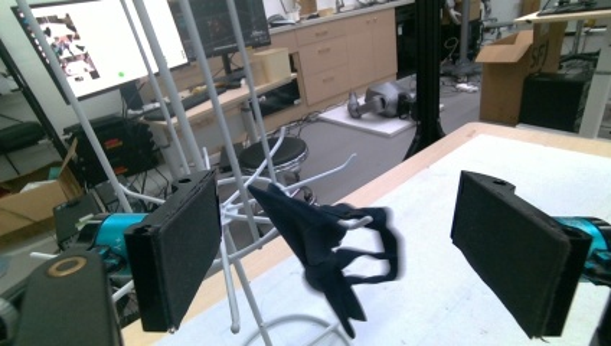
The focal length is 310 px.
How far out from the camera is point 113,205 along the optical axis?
1.432 meters

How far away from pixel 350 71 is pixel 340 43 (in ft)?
0.982

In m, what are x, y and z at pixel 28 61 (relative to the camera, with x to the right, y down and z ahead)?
(-1.960, -0.787, 2.192)

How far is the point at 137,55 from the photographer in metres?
1.436

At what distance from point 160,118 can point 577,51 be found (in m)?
4.073

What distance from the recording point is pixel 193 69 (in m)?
2.302

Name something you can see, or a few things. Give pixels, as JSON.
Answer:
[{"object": "bow tie", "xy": [324, 240]}]

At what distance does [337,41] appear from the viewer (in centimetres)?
301.1

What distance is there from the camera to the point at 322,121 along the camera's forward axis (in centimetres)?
289.0

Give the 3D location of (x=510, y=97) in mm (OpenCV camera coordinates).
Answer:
(1360, -502, 2062)

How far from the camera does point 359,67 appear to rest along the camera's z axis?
10.651 feet

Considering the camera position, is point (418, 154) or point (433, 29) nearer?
point (418, 154)

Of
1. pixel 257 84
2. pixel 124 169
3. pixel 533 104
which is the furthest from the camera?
pixel 124 169

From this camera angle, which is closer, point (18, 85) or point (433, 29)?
point (433, 29)

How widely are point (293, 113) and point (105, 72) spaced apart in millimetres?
1800

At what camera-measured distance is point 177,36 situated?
155.9 cm

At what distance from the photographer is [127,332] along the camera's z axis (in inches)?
16.18

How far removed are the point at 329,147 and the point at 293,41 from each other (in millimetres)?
1088
